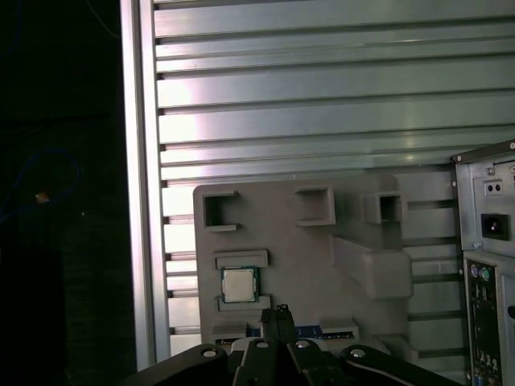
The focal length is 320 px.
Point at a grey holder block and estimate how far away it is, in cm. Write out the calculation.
Location: (381, 273)
Edges: (365, 293), (375, 250)
Span in the image = sqrt((375 - 365)^2 + (293 - 250)^2) = 44 px
True span: about 2.8 cm
Distance = focal length * true span / span in the image = 320 * 2.8 / 44 = 20.4 cm
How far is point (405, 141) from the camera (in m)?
0.345
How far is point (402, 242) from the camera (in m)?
0.342
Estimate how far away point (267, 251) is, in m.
0.336
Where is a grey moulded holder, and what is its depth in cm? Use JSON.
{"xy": [315, 203], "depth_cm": 33.6}
